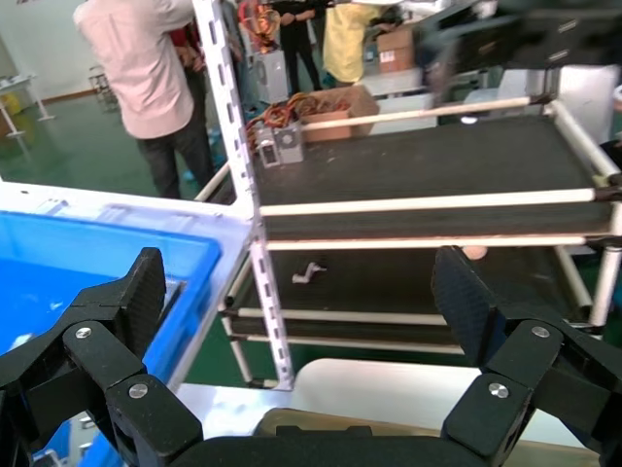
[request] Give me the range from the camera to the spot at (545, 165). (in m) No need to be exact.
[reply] The depth is 1.14m.
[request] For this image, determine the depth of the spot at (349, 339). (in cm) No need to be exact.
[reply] The camera is 132cm from the spot at (349, 339).
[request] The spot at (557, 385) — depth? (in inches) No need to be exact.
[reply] About 4in from the camera.
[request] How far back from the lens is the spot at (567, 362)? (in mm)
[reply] About 108mm from the camera.
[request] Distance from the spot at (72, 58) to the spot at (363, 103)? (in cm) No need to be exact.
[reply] Somewhere around 505cm.
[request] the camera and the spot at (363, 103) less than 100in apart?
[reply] yes
